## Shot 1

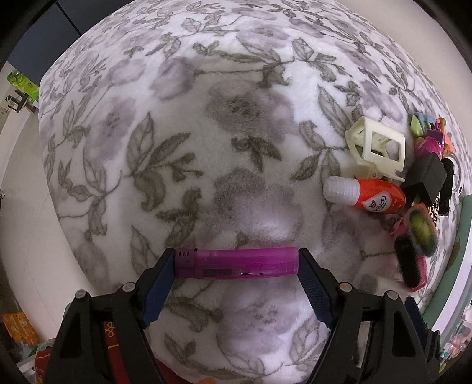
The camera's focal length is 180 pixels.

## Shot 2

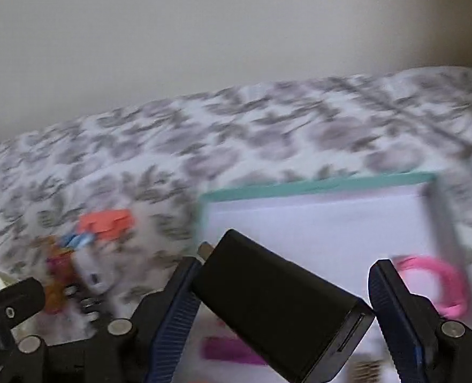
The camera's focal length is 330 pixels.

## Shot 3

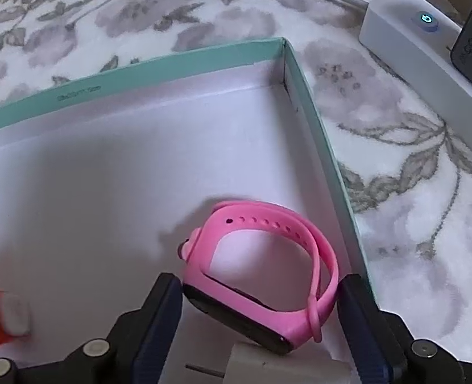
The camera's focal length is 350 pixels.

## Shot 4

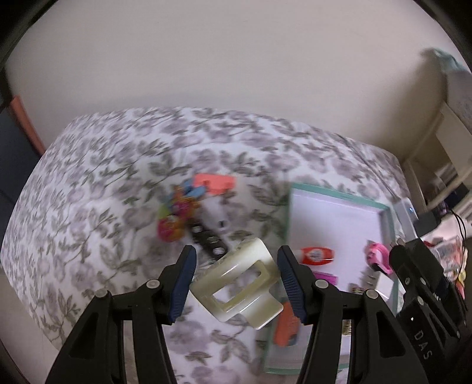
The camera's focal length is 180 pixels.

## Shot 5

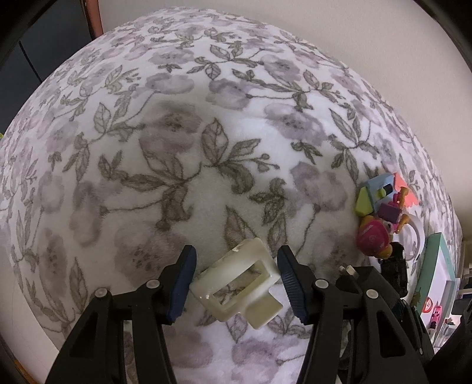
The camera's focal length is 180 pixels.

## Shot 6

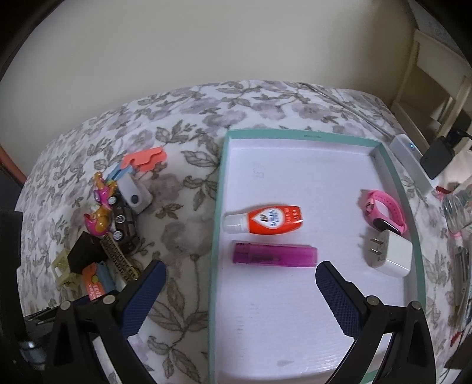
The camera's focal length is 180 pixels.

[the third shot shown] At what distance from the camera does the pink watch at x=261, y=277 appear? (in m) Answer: About 0.143 m
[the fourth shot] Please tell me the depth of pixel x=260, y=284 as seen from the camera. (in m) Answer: About 0.115 m
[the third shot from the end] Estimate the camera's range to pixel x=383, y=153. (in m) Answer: About 0.392 m
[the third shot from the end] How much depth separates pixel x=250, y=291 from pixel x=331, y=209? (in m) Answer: About 0.183 m
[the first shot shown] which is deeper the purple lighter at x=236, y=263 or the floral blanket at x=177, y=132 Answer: The floral blanket
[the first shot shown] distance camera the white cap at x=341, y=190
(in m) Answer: About 0.105 m
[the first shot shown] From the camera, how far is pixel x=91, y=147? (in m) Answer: About 0.126 m
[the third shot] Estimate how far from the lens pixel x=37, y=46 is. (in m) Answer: About 0.231 m
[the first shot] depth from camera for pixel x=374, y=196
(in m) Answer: About 0.098 m
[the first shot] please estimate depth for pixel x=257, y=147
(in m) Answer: About 0.123 m
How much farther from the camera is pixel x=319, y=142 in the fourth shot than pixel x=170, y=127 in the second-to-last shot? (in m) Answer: 0.229 m
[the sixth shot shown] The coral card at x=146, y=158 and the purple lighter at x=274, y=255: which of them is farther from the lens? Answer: The coral card
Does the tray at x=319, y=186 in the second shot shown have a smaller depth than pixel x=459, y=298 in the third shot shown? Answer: Nope
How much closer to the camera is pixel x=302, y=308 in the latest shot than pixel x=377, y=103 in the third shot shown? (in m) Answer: 0.036 m
